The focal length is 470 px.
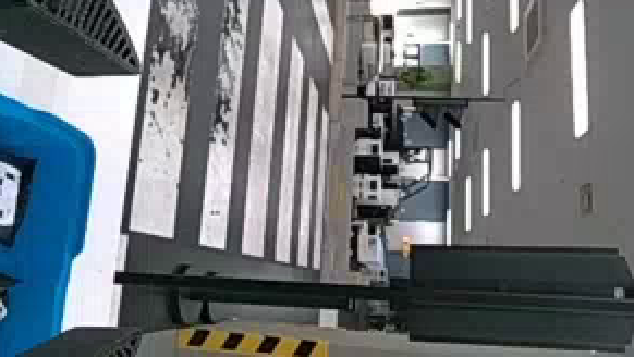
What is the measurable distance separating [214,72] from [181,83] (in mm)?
453

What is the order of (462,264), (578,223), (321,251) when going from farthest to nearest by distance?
1. (321,251)
2. (578,223)
3. (462,264)

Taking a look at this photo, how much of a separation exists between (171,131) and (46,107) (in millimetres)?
1880

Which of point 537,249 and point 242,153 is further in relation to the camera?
point 242,153

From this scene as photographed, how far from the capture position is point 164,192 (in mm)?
2286

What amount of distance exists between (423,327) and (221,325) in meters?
1.50

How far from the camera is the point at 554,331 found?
5.121 ft

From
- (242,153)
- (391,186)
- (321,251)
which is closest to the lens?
(242,153)

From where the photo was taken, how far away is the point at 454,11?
995.8 centimetres

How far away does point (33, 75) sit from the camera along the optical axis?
499 mm

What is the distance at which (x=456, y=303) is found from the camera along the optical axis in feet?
5.07

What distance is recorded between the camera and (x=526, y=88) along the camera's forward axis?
6.42 metres

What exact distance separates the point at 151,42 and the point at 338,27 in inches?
213.69

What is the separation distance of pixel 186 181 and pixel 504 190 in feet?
19.98

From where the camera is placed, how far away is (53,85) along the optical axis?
0.53 metres

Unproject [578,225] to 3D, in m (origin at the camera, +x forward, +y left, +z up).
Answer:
(4.293, -2.373, -0.428)

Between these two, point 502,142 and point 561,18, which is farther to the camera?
point 502,142

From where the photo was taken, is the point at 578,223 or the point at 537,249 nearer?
the point at 537,249

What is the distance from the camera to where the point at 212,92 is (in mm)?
2817

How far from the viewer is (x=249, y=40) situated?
3.44 meters

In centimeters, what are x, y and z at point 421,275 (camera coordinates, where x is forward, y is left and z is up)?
(160.8, -35.6, -33.2)

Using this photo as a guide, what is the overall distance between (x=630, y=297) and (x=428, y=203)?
9.96 metres

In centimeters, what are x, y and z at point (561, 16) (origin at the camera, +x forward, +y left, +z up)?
(510.9, -259.2, 172.5)
